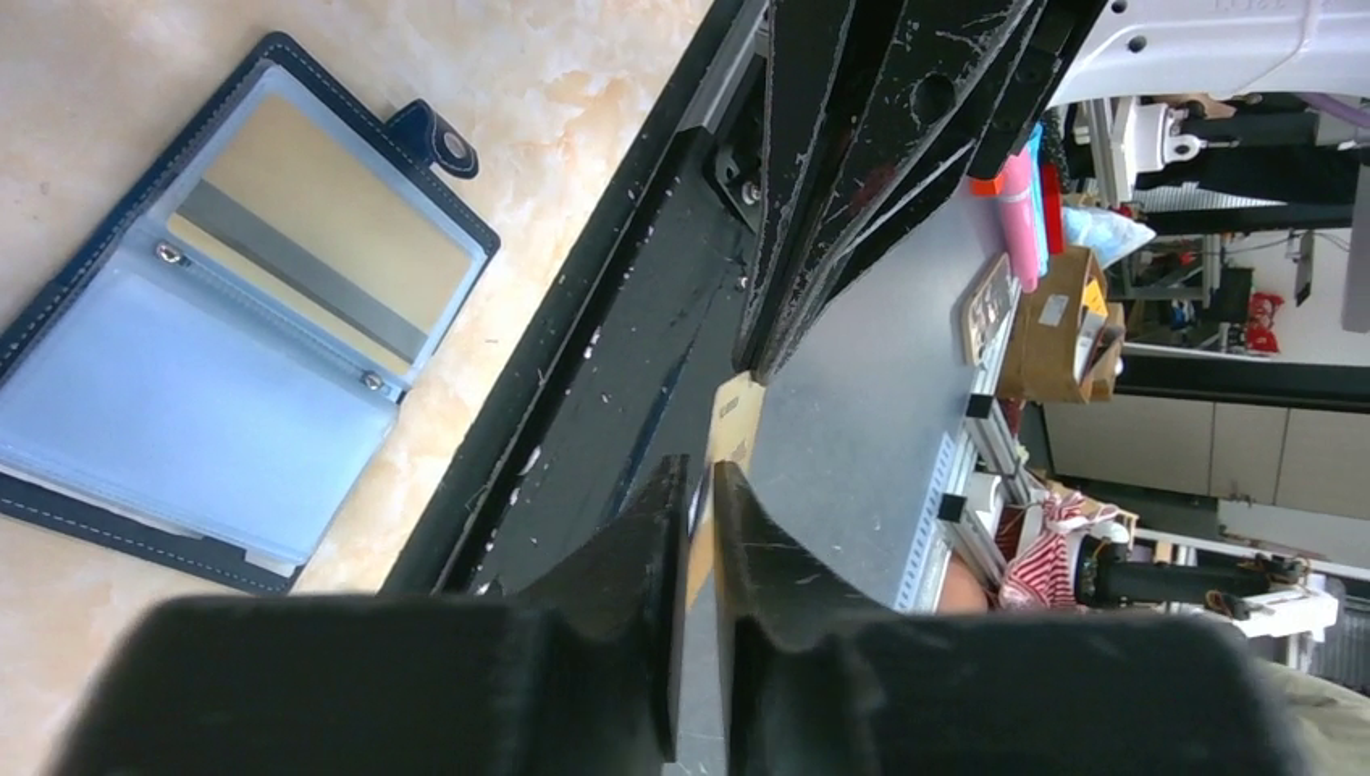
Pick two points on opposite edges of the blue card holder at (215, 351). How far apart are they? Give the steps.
Actual size ≈ 15.6 cm
Edge pixels: (95, 542), (365, 112)
Size in pixels = √((365 - 95)² + (542 - 112)²) = 508 px
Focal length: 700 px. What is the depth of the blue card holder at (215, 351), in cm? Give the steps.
Distance from the camera = focal length × actual size / size in pixels = 700 × 15.6 / 508 = 21.5 cm
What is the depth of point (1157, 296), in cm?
501.1
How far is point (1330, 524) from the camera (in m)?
3.77
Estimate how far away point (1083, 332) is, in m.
2.98
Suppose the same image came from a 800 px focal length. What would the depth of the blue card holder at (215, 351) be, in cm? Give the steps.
Distance from the camera = focal length × actual size / size in pixels = 800 × 15.6 / 508 = 24.6 cm
